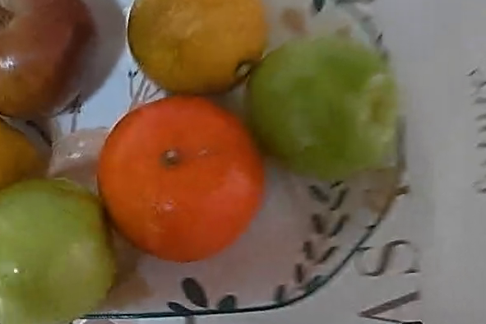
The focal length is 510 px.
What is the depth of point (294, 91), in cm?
17.2
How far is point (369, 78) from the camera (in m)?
0.167
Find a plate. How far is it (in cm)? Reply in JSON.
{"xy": [310, 227], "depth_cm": 20.7}
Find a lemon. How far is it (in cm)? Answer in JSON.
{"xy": [196, 30], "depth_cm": 18.3}
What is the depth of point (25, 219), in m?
0.164
